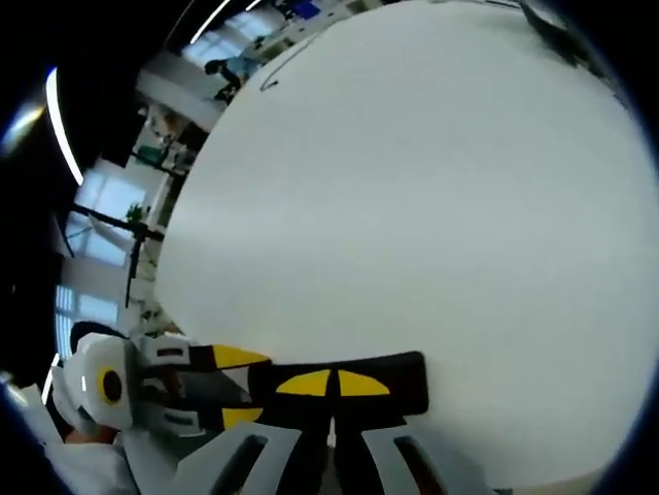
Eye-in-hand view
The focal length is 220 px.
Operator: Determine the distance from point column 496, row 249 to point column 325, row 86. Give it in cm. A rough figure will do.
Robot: 33
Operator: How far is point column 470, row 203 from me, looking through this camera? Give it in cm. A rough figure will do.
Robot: 12
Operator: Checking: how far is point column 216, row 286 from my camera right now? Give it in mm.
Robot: 267
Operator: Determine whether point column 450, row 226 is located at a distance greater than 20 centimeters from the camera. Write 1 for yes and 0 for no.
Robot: 0
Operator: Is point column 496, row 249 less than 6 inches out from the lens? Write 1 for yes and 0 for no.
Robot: 1
